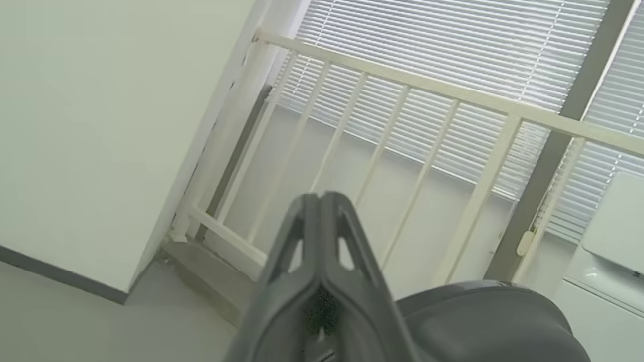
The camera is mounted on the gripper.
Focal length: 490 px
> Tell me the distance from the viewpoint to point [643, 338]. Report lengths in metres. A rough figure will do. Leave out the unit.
0.45
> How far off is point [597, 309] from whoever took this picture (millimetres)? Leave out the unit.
478
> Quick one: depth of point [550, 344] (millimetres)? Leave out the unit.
269
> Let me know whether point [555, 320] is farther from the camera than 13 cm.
Yes
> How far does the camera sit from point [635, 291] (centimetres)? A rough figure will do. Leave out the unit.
47
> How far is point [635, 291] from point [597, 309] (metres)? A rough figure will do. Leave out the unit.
0.04
